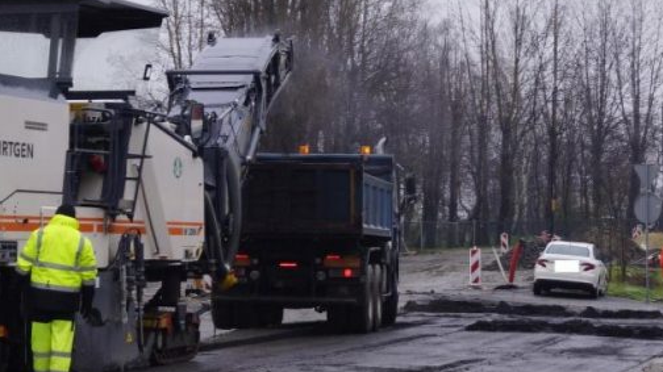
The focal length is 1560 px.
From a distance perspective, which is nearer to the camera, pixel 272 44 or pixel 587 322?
pixel 272 44

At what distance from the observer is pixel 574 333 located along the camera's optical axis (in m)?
25.2

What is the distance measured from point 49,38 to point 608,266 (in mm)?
36779

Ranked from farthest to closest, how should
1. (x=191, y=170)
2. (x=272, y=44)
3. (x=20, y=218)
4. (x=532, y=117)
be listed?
1. (x=532, y=117)
2. (x=272, y=44)
3. (x=191, y=170)
4. (x=20, y=218)

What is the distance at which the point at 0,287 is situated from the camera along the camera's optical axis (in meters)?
15.0

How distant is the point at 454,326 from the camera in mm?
25996

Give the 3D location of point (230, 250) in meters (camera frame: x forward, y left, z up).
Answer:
(19.32, 1.24, -0.79)

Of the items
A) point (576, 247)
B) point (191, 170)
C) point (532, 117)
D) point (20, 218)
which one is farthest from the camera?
point (532, 117)

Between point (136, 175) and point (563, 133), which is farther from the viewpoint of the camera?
point (563, 133)

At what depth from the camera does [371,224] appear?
24219mm

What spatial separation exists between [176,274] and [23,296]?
2964 mm

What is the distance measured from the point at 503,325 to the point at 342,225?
393 cm

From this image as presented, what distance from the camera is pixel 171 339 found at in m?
17.7

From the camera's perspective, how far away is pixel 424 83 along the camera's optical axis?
7224 centimetres

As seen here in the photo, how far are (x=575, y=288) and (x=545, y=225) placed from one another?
34.9 meters

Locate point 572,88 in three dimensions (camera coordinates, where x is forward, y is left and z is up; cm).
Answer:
(7512, -1158, 468)

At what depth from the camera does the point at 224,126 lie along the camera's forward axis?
1927 cm

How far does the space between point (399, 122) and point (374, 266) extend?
141 ft

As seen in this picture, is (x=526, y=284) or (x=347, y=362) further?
(x=526, y=284)

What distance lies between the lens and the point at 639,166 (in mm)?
31904

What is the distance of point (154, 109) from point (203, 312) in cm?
1289

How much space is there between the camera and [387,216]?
2583 cm

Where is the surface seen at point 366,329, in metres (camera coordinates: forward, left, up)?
(24.00, -0.53, -2.19)
